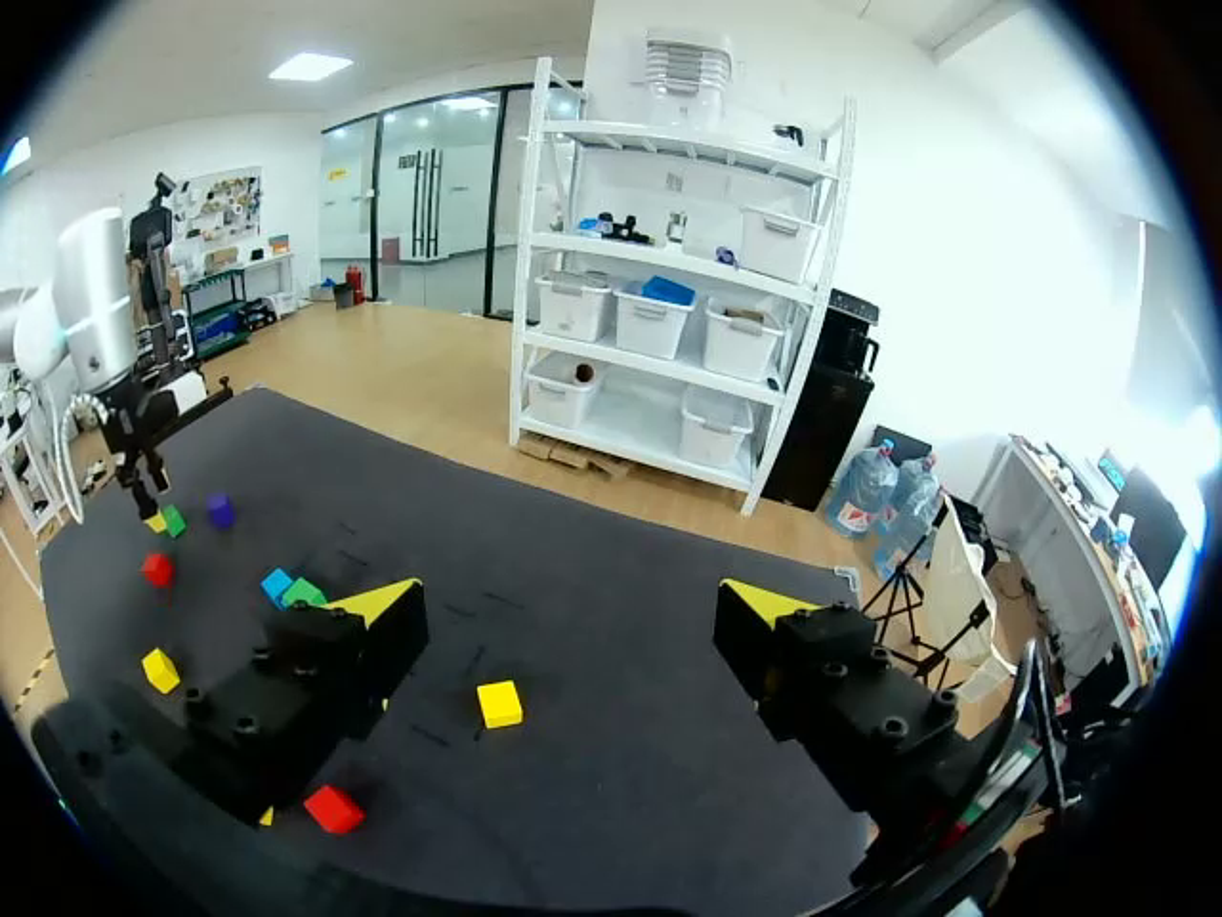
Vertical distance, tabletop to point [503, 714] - 30 mm
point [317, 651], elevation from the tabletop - 281 mm
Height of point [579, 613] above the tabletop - 0 mm
